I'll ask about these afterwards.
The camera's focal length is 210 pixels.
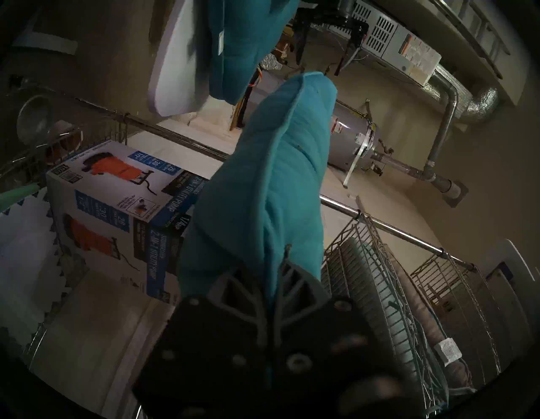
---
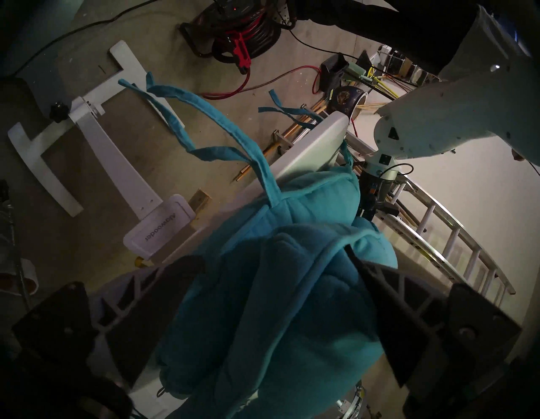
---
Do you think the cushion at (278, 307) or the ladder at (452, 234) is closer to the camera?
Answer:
cushion
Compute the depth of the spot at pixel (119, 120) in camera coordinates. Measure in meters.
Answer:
0.703
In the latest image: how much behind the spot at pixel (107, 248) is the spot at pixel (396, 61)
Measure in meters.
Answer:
1.305
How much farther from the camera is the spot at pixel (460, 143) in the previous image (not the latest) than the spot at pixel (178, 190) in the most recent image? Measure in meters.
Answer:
0.982
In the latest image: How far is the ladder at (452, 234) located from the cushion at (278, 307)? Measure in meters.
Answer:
2.044
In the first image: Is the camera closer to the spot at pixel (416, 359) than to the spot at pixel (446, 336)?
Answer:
Yes.
